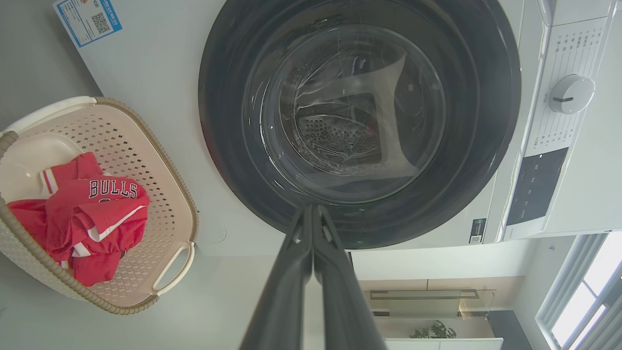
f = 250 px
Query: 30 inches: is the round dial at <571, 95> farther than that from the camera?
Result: No
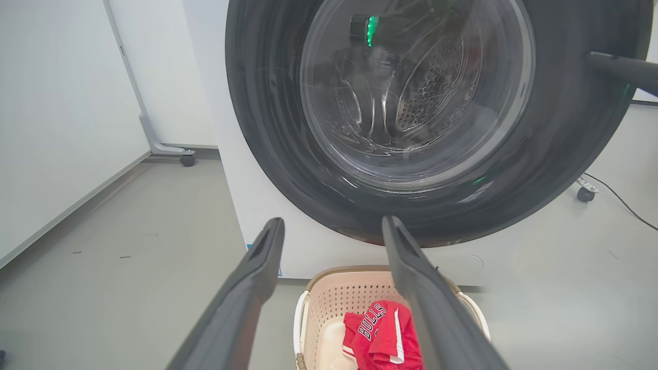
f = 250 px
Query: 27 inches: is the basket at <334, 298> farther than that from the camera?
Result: No
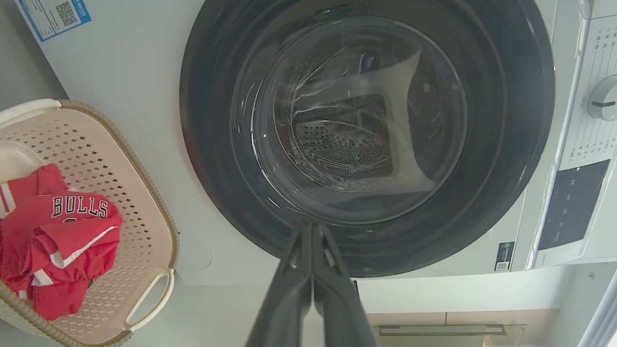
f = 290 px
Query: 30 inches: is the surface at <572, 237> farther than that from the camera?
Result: No
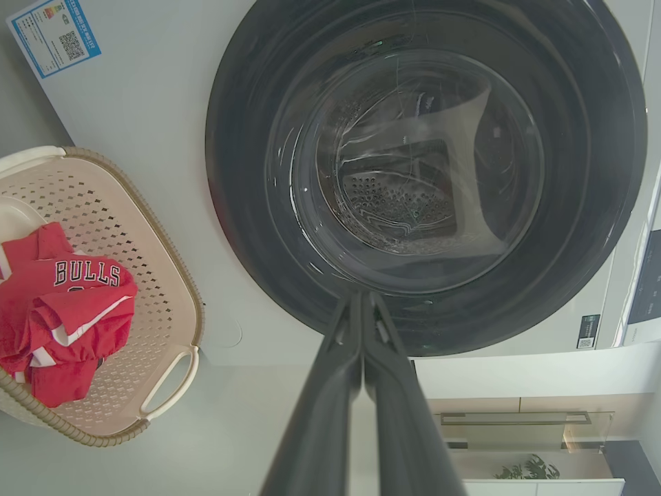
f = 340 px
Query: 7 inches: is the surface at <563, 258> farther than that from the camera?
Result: Yes
